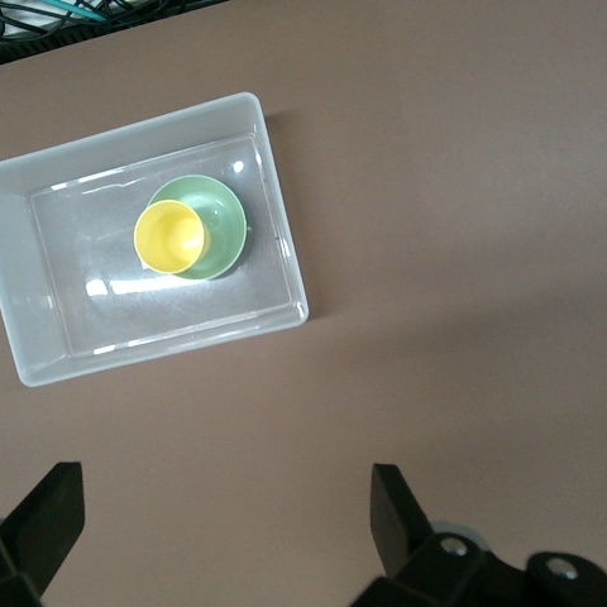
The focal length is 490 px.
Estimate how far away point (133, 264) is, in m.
0.612
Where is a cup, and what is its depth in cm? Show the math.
Pixel: (171, 237)
Opposite edges: (152, 205), (186, 268)
Span in pixels = sqrt((186 - 152)^2 + (268 - 205)^2) = 72 px
Actual span ≈ 8.2 cm
Distance from the camera = focal length * actual span / span in pixels = 490 * 8.2 / 72 = 55.8 cm
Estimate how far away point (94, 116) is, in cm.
60.1
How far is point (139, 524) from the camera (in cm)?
63.7
